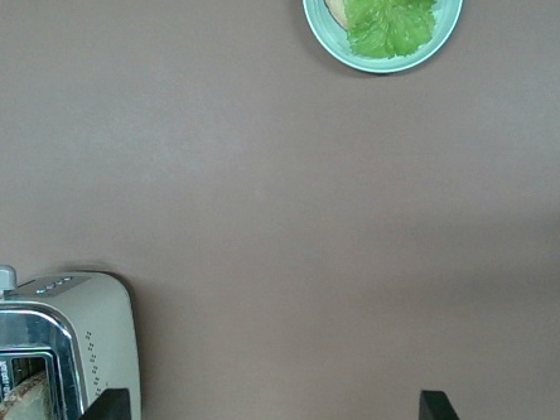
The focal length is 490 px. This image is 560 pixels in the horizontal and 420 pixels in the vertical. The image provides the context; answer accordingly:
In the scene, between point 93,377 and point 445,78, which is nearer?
point 93,377

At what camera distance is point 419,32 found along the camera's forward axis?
2.032 feet

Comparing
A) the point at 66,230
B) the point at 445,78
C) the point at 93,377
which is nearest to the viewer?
the point at 93,377

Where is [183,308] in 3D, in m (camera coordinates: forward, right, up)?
(0.687, -0.134, -0.139)

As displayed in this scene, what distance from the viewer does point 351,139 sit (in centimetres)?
65.2

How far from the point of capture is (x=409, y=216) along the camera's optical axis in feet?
2.153

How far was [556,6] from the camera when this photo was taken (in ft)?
2.042

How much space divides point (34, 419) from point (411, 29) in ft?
2.069

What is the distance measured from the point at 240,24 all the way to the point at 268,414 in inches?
21.19

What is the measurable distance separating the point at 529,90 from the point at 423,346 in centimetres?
37.4

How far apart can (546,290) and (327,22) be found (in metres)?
0.469

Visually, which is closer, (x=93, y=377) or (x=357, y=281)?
(x=93, y=377)

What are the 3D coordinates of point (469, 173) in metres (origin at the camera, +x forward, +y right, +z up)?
(0.646, 0.255, 0.049)

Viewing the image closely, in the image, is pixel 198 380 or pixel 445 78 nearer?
pixel 445 78

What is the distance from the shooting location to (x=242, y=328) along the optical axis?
68.4cm

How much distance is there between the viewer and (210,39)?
65.3 cm

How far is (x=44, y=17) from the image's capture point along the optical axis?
2.172 ft

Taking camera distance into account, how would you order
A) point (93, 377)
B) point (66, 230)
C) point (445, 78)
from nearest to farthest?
point (93, 377) → point (445, 78) → point (66, 230)

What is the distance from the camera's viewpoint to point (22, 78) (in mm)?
671

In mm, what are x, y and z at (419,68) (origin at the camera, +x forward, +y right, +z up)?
(640, 183, 184)

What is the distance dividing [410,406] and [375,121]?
0.405 metres

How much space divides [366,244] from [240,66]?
29.0cm

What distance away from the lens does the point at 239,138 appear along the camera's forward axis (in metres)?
0.661
